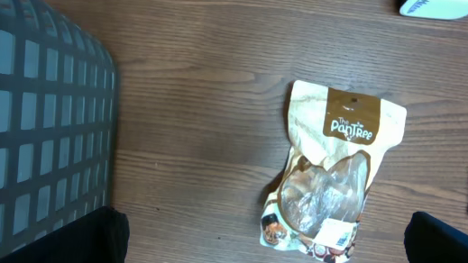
Is the grey basket at (46, 75)'s pixel x-coordinate greater than half the image width?
No.
Suppose the barcode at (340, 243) moved straight down the image without any sideways drift. Would it end up in the left half of the frame?
No.
Reading the image line by line, starting at the top like a page of text, which of the packet at (346, 125) or the barcode comes later?
The barcode.
Gust hitting the grey basket at (46, 75) on its outward-facing side: would it move left or right in the photo?
Right.
